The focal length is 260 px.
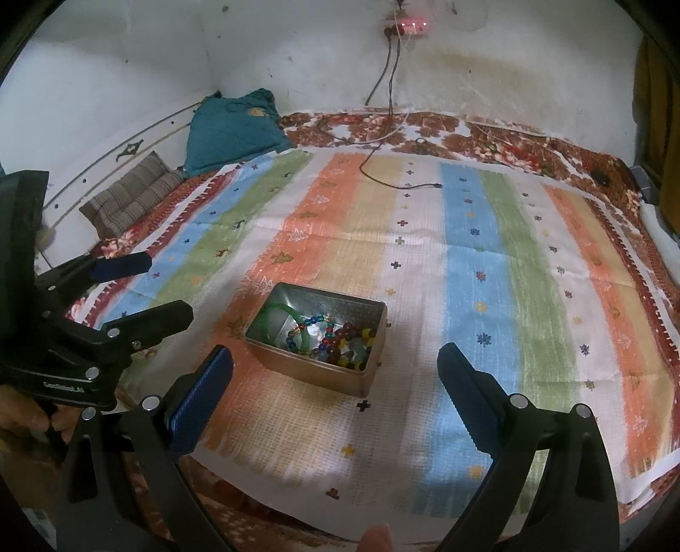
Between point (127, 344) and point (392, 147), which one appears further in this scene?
point (392, 147)

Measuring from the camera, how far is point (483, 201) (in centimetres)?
52.6

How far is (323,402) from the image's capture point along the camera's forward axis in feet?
0.903

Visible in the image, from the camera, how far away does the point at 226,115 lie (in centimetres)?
89.1

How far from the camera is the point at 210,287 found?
0.414m

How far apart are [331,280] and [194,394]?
13.34 inches

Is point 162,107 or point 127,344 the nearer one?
point 127,344

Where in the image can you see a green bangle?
(275, 314)

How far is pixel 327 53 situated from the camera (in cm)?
80.1

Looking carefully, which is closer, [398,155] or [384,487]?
[384,487]

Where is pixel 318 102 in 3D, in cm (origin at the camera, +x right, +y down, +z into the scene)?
(-9.2, -79.6, 99.3)

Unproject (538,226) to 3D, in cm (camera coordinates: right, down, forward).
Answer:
(45.0, -11.8, 45.8)

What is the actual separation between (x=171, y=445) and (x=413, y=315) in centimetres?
33.0

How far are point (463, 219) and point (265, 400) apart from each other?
0.478m

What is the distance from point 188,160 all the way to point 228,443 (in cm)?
96.7

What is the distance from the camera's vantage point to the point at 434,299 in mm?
361

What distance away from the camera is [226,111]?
3.000 ft

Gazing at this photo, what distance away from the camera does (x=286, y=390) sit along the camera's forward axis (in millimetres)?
291

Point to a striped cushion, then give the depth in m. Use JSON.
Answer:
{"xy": [127, 199], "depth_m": 0.639}
